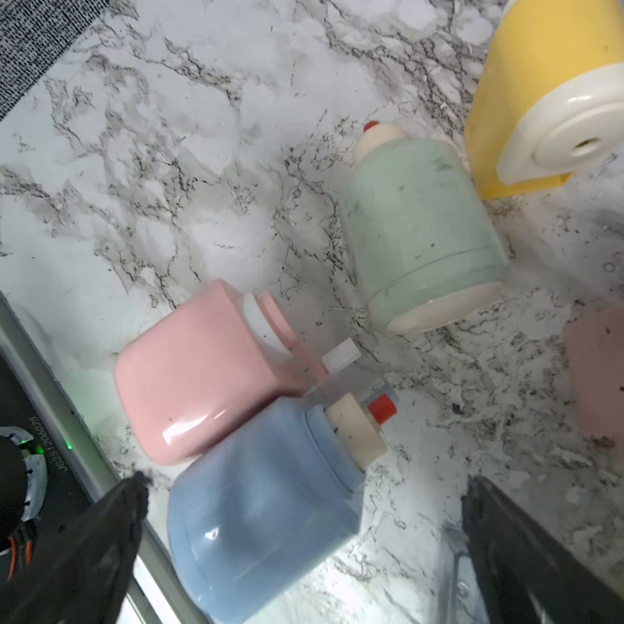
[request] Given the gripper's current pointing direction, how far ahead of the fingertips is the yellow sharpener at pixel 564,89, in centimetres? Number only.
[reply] 9.2
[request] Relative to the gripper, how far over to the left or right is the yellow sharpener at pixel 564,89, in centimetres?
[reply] right by 9.9
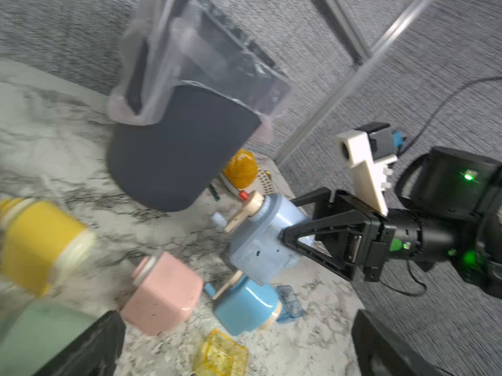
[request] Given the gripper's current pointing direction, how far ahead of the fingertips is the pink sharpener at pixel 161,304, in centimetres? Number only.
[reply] 10.5
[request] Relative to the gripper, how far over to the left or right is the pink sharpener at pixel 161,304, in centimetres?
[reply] left by 7.5
